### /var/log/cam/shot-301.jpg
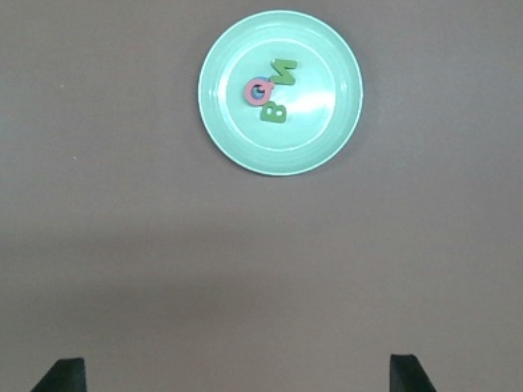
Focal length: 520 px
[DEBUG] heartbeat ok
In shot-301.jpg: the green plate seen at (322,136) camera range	632 mm
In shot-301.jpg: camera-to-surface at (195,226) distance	656 mm
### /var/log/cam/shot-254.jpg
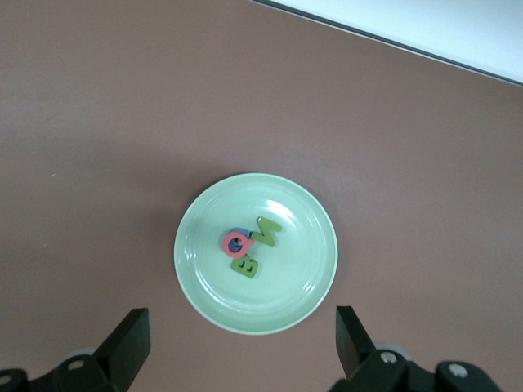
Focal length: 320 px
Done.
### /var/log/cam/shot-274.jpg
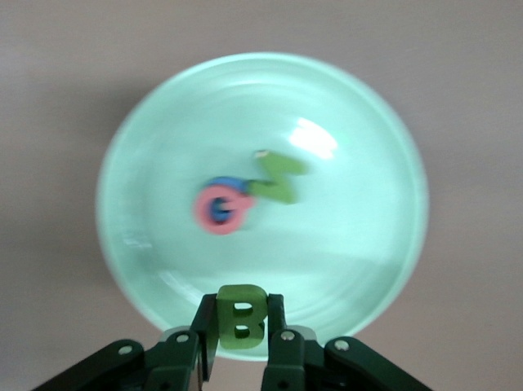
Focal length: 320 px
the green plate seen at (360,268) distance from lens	214 mm
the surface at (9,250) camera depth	224 mm
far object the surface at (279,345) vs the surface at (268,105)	the surface at (268,105)
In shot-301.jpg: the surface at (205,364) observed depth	670 mm
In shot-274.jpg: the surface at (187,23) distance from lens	189 mm
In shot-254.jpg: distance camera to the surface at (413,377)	99 mm
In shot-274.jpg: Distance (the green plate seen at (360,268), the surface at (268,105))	124 mm
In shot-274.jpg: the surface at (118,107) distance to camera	201 mm
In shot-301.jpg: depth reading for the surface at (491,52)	630 mm
